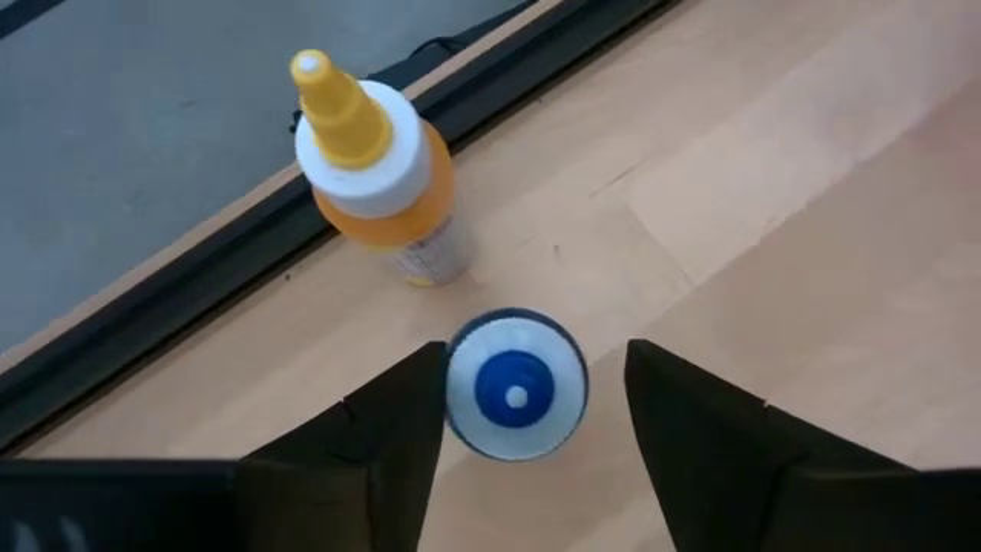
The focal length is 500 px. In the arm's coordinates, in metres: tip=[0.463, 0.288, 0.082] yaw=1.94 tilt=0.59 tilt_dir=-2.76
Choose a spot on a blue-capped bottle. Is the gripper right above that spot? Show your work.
Blue-capped bottle: pixel (515, 385)
Spot straight below the gripper: (540, 367)
Error right in the picture ≈ -0.006 m
Error up in the picture ≈ -0.004 m
Picture right, in the arm's axes = (cos(yaw), sin(yaw)) = (cos(1.94), sin(1.94)) = (-0.361, 0.933)
Picture up, in the arm's axes = (-sin(yaw), cos(yaw)) = (-0.933, -0.361)
Move = error right × picture right + error up × picture up = -0.006 × (-0.361, 0.933) + (-0.004) × (-0.933, -0.361) = (0.006, -0.004) m
New position = tip + move = (0.463, 0.288) + (0.006, -0.004) = (0.469, 0.284) m
Distance to move = √(0.006² + (-0.004)²) = 0.007 m
Lined up (within 0.02 m)? 0.007 < 0.02, so yes
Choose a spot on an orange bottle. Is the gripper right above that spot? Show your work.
Orange bottle: pixel (377, 166)
Spot straight below the gripper: (540, 367)
Error right in the picture ≈ -0.033 m
Error up in the picture ≈ 0.039 m
Picture right, in the arm's axes = (cos(yaw), sin(yaw)) = (cos(1.94), sin(1.94)) = (-0.361, 0.933)
Picture up, in the arm's axes = (-sin(yaw), cos(yaw)) = (-0.933, -0.361)
Move = error right × picture right + error up × picture up = -0.033 × (-0.361, 0.933) + 0.039 × (-0.933, -0.361) = (-0.024, -0.045) m
New position = tip + move = (0.463, 0.288) + (-0.024, -0.045) = (0.439, 0.243) m
Distance to move = √((-0.024)² + (-0.045)²) = 0.051 m
Lined up (within 0.02 m)? 0.051 ≥ 0.02, so no
